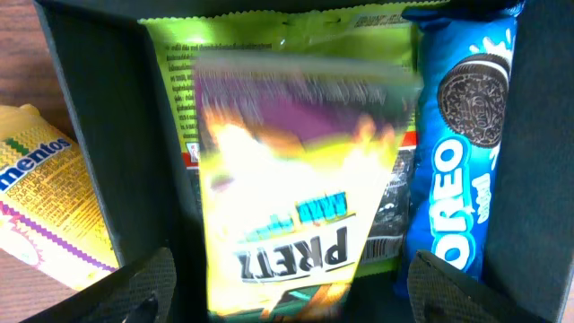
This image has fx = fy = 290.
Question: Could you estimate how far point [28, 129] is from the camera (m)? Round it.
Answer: The camera is 0.13m from point [28, 129].

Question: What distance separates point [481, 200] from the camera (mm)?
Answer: The camera is 157mm from point [481, 200].

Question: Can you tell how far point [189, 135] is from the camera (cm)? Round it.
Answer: Maybe 15cm.

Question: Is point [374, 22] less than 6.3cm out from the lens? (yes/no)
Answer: No

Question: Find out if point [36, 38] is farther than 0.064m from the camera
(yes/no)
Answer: Yes

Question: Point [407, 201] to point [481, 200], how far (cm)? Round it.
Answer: approx 4cm

